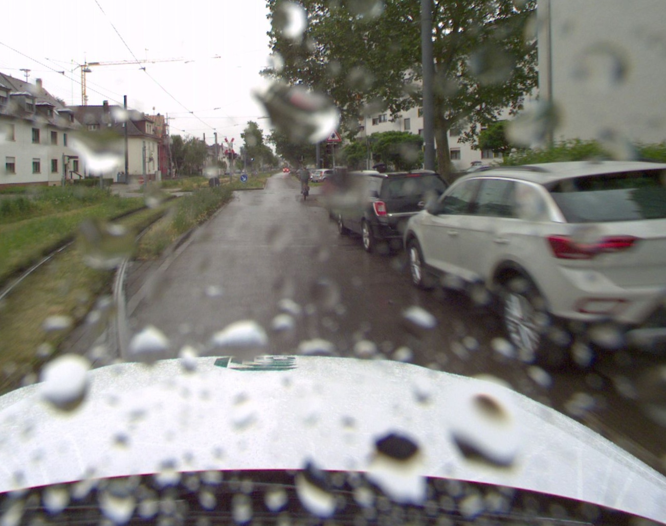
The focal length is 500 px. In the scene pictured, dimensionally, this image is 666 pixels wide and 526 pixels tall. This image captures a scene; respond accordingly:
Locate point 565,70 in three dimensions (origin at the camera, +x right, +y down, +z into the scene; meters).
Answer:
(8.25, -6.91, 18.66)

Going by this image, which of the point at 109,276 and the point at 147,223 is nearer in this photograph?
the point at 109,276

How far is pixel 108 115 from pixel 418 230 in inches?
2885

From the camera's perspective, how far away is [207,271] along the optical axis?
7.35 meters

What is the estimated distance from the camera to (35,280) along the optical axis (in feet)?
21.2

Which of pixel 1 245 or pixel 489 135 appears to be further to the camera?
pixel 489 135

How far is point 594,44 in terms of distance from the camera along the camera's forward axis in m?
17.7

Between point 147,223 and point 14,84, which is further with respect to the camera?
point 14,84

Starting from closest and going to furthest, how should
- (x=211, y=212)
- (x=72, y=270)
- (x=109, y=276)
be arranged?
(x=109, y=276), (x=72, y=270), (x=211, y=212)

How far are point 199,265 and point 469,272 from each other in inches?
170

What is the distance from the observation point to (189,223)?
12.1 m

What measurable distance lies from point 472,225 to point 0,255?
25.0 feet

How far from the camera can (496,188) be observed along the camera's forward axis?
4.90 m

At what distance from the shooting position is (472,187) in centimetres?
528

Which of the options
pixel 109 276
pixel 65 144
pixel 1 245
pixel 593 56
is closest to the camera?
pixel 109 276

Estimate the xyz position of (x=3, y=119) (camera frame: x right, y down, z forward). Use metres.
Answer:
(-26.65, -11.08, 35.02)

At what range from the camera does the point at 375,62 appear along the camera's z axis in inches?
867

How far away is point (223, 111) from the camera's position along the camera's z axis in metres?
37.0

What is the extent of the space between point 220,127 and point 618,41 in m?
27.4

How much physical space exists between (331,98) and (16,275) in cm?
2101

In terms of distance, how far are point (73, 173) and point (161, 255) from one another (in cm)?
4944

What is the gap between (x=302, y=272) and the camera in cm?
756

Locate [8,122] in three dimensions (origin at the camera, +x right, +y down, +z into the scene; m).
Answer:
(-26.75, -10.99, 35.76)
